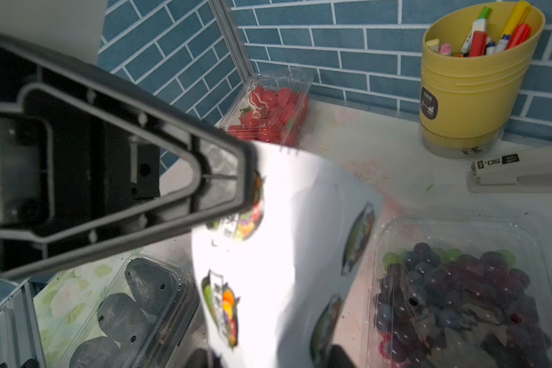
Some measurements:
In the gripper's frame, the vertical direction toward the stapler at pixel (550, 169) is down.
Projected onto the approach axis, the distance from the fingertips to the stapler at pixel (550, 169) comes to 0.246 meters.
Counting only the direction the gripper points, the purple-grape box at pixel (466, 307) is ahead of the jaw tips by 0.112 meters.
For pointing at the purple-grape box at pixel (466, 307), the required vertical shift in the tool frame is down.
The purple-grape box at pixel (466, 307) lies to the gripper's right.
